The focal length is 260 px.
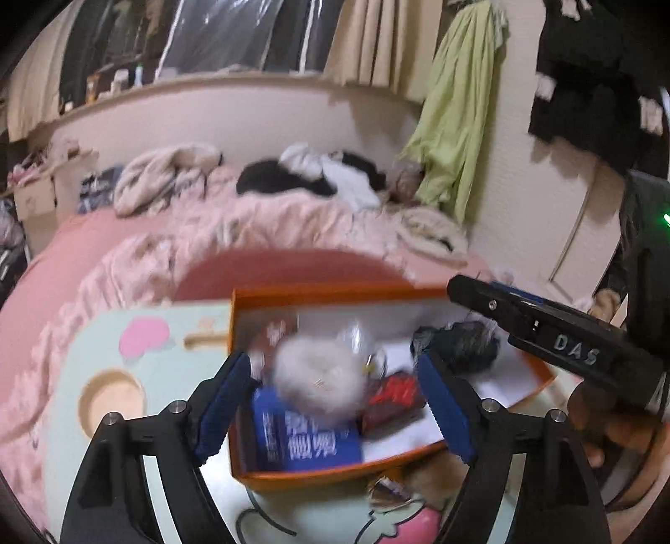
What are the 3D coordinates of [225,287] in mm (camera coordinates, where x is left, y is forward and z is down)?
(132, 294, 5)

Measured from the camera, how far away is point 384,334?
0.791ft

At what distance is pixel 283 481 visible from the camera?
0.10 metres

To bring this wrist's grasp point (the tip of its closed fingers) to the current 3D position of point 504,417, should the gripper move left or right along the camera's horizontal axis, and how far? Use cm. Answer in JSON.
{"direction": "right", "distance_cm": 5.8}

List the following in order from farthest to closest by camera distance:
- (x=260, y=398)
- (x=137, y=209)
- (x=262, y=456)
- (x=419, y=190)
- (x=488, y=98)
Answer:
1. (x=419, y=190)
2. (x=137, y=209)
3. (x=488, y=98)
4. (x=260, y=398)
5. (x=262, y=456)

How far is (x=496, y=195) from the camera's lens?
849mm

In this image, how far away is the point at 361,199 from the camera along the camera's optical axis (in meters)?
1.02

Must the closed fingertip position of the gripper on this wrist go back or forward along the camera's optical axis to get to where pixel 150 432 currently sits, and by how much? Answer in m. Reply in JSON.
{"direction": "back", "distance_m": 0.076}

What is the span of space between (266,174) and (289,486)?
3.468 feet

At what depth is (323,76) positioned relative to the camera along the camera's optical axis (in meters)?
0.98

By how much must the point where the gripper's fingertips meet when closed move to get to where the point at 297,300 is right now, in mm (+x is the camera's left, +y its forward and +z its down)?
(29, 73, -21)

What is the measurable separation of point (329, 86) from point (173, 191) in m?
0.91

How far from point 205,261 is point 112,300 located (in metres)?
0.26

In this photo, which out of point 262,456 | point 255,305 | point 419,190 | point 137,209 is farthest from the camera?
point 419,190

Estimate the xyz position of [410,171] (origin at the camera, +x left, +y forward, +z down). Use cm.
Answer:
(-36.5, 112.2, -53.4)

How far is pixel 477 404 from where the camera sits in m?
0.07

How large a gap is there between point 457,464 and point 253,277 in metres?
0.30

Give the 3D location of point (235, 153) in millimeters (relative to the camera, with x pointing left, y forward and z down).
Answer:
(487, 1097, -640)

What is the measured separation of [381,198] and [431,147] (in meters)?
0.35

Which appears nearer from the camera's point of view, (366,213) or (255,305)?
(255,305)

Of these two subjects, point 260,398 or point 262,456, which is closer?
point 262,456

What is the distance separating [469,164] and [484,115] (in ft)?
0.76

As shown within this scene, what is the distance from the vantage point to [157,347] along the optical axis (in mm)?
201

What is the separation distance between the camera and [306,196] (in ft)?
1.88

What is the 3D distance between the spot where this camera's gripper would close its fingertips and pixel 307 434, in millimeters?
59

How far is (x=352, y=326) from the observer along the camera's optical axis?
0.746 ft

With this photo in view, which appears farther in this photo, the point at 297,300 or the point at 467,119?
the point at 467,119
